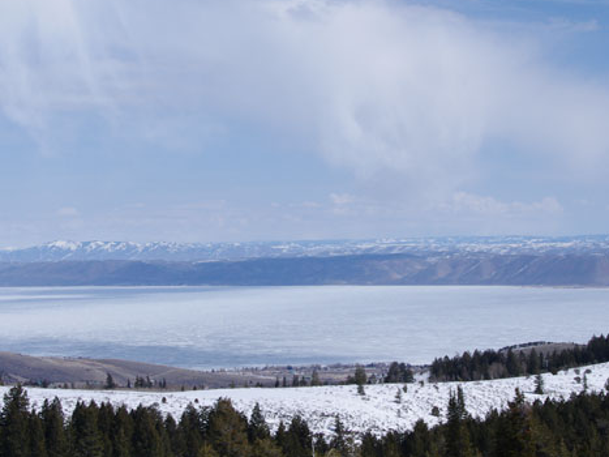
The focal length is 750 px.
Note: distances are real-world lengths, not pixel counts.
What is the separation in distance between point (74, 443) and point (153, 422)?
742cm

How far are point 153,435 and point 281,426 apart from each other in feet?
36.5

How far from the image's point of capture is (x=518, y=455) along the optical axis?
4183 cm

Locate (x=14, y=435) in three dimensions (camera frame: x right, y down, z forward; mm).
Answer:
(-23240, 16637, 62064)

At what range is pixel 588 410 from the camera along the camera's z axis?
6926 centimetres

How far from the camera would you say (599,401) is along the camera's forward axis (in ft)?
244

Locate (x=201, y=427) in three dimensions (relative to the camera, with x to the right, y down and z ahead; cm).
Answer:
(-1062, 2070, 7933)

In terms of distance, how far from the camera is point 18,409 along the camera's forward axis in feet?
210

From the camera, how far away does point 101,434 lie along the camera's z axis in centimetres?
6709

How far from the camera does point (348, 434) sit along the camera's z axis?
7415 centimetres

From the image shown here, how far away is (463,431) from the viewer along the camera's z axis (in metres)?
51.1

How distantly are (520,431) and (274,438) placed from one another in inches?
1166

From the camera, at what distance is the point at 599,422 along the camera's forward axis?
67263 mm

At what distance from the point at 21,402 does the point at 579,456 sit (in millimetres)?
47166

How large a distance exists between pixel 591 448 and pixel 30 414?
4831cm

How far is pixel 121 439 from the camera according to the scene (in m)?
65.8

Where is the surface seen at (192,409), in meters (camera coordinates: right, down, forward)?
(-11.71, 19.02, 80.26)

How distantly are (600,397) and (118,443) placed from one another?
48887mm
